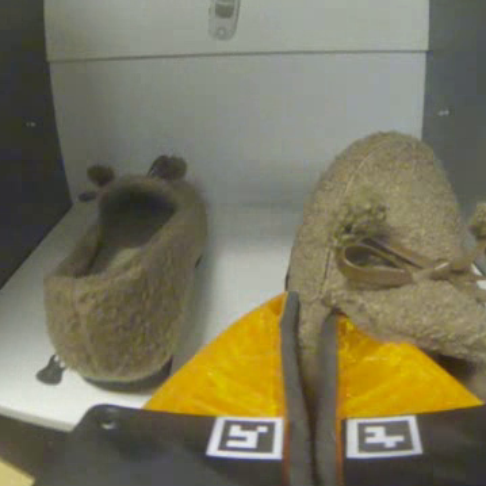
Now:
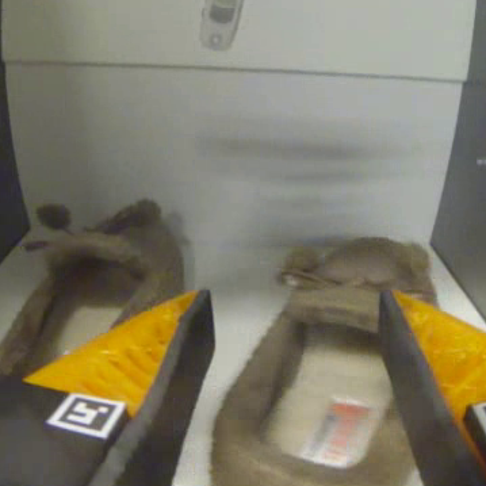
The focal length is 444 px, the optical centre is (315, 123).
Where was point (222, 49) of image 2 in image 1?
[227, 38]
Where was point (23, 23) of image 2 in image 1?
[62, 29]
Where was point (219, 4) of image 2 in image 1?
[222, 3]
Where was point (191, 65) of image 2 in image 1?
[203, 53]
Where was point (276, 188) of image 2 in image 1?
[280, 151]
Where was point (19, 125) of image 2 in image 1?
[62, 113]
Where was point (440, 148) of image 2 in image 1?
[414, 109]
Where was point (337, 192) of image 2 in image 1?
[331, 151]
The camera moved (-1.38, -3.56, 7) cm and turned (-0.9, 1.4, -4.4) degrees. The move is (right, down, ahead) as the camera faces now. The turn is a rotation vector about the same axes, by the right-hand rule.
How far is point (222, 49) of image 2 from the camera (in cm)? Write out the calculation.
Match in image 1: (227, 38)
Lens distortion: too large to triangulate
Depth by eye ≈ 28.9 cm
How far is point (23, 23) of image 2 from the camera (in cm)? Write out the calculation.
Match in image 1: (62, 29)
Lens distortion: too large to triangulate
Depth by eye ≈ 26.4 cm
